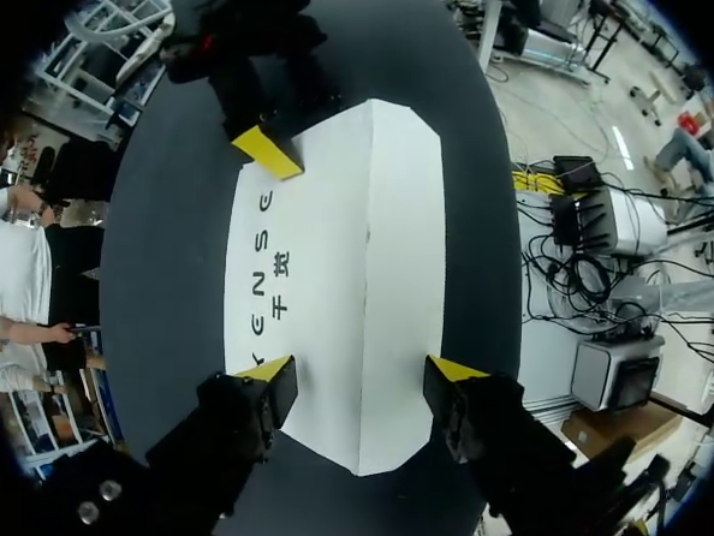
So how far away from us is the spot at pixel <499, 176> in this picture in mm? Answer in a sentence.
The depth is 188 mm.

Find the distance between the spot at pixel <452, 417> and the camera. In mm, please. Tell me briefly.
Somewhere near 71 mm.

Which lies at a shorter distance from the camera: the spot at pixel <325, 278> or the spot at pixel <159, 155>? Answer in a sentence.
The spot at pixel <325, 278> is closest.

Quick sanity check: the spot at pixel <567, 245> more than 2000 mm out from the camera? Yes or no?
no

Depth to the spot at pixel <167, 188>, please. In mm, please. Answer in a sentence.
The camera is 281 mm from the spot at pixel <167, 188>.

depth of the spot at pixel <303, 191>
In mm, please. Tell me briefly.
About 133 mm from the camera.

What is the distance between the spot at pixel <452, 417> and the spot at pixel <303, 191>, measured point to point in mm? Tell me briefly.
~128 mm

